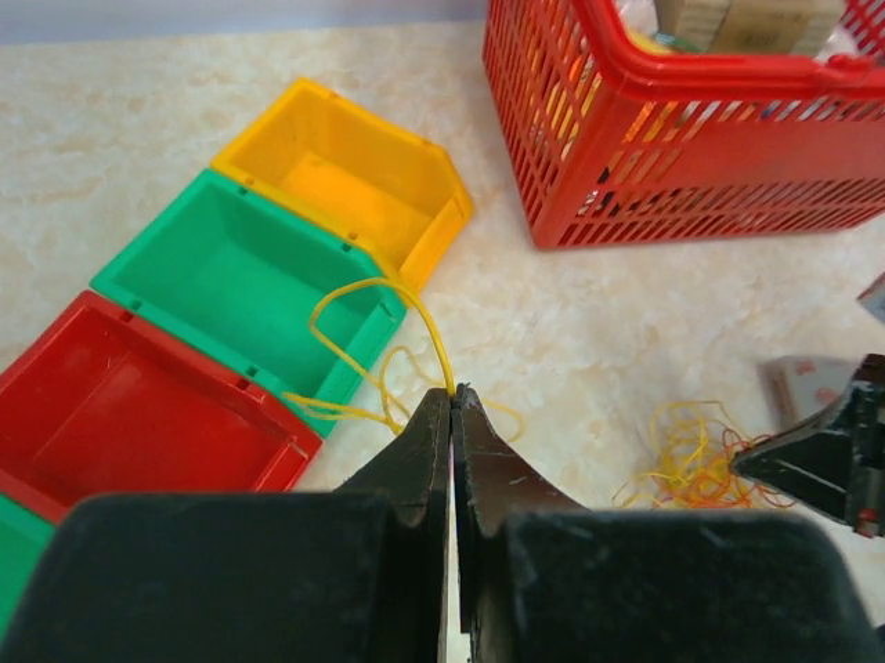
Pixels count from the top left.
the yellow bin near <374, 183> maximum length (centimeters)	18.2
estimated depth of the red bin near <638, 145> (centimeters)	36.1
